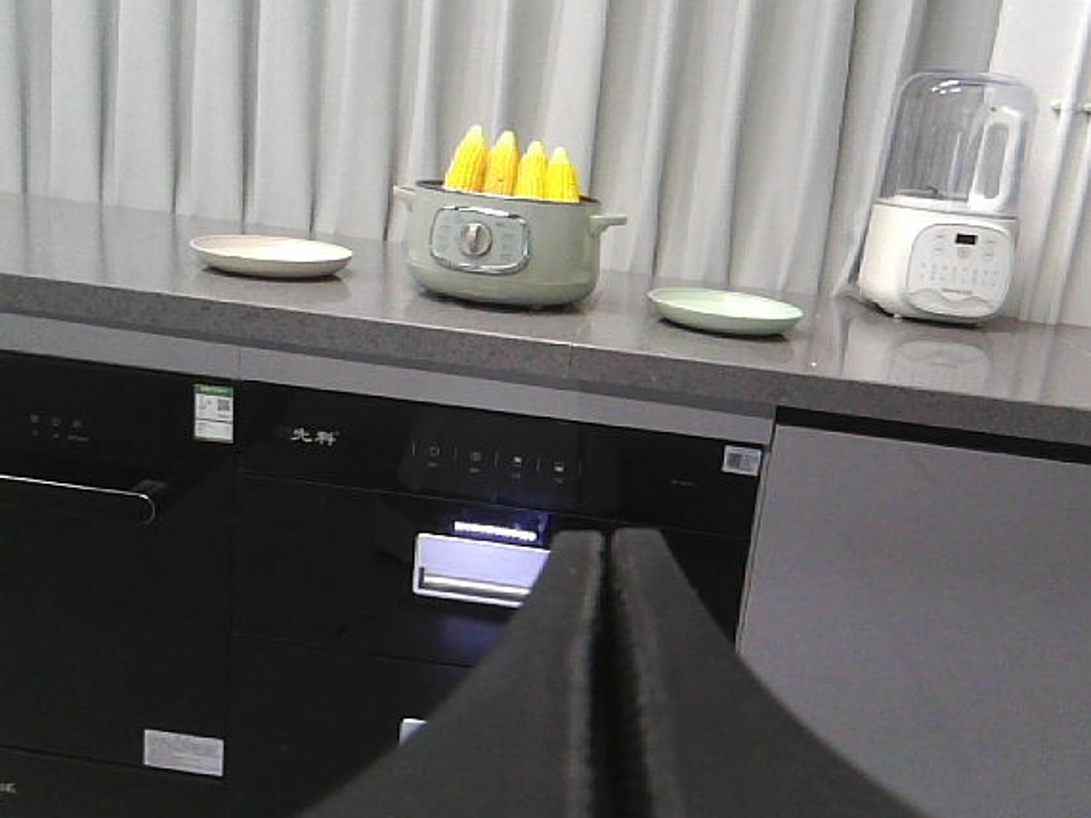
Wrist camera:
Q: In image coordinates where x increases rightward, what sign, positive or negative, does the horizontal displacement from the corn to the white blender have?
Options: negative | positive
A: positive
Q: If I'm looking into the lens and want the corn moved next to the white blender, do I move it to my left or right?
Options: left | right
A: left
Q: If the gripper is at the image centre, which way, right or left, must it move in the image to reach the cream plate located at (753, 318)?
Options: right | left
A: right
